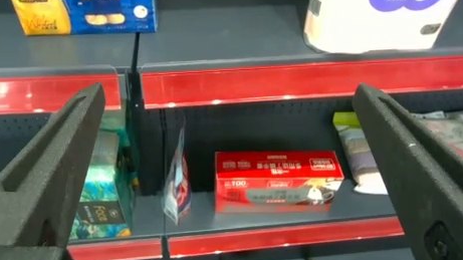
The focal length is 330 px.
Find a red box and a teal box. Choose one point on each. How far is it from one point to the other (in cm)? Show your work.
Red box: pixel (270, 182), depth ~ 60.8 cm
Teal box: pixel (102, 221), depth ~ 57.6 cm
Gap in the image plane ~ 30.5 cm
Depth gap = 60.8 - 57.6 = 3.2 cm
Total distance = sqrt(gap in the image plane**2 + depth gap**2) = sqrt(30.5**2 + 3.2**2) = 30.7 cm
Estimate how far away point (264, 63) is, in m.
0.374
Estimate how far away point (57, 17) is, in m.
0.390
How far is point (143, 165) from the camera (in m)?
0.732
